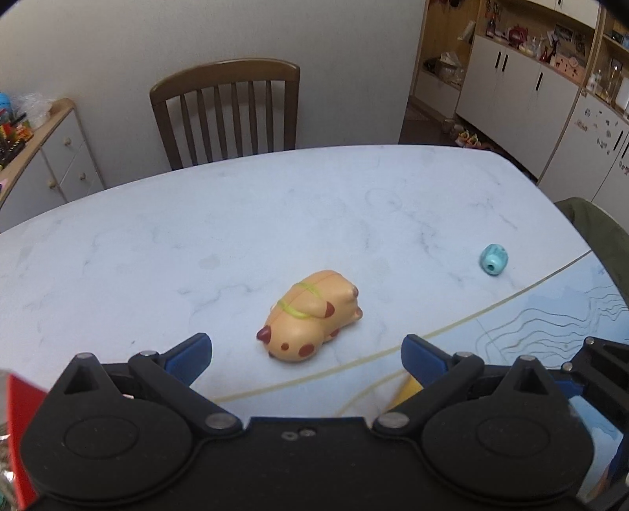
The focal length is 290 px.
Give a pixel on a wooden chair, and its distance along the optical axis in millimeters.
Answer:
[236, 116], 822 millimeters

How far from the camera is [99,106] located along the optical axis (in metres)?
0.659

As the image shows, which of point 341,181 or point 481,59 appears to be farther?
point 481,59

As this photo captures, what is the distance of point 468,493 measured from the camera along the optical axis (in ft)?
0.111

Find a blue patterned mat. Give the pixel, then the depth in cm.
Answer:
[550, 315], 24.2 cm

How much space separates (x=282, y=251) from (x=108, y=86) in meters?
0.893

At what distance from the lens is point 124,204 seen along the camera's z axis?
1.035 ft

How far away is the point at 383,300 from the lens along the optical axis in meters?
0.250

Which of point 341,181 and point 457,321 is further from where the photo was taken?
point 341,181

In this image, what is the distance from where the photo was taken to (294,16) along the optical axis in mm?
670

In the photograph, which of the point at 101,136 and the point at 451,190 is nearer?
the point at 451,190

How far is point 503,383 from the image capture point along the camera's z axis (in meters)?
0.067

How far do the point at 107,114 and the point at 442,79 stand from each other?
2545mm

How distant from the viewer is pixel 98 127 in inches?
28.10

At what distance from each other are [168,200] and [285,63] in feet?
2.087

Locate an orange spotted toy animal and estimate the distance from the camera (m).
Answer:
[311,315], 0.191 m

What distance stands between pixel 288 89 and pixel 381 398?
33.09 inches

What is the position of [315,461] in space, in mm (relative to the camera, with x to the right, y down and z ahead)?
(1, 36, 47)

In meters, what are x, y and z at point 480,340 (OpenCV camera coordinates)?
(0.154, 0.065, 0.226)

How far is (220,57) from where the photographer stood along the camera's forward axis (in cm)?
71.2
